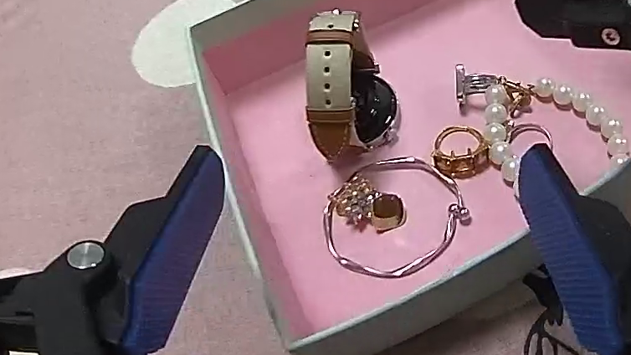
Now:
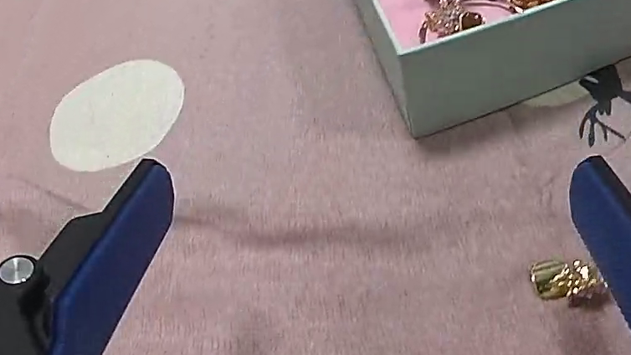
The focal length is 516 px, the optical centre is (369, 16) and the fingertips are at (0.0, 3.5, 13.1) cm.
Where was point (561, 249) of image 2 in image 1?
out of view
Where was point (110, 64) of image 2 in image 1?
out of view
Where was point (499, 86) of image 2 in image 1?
[421, 321]
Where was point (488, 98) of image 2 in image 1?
[410, 329]
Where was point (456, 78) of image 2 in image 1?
[362, 341]
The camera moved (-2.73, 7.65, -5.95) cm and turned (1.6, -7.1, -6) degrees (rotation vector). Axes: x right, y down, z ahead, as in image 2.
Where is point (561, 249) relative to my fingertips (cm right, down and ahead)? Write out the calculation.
In image 1: out of view, so can't triangulate
Estimated depth ≈ 15.2 cm
Right of the camera ≈ 6.5 cm
Down from the camera ≈ 7.8 cm
From the fingertips = (right, down, depth) - fingertips = (6.5, 7.8, 15.2) - (0.0, 3.5, 13.1) = (6.5, 4.3, 2.1) cm
Between the fingers? no
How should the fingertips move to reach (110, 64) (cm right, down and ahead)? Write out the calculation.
In image 1: out of view, so can't triangulate
Estimated depth ≈ 24.0 cm
Right of the camera ≈ -13.3 cm
Down from the camera ≈ 2.4 cm
From the fingertips = (right, down, depth) - fingertips = (-13.3, 2.4, 24.0) - (0.0, 3.5, 13.1) = (-13.3, -1.1, 10.9) cm
Between the fingers? no
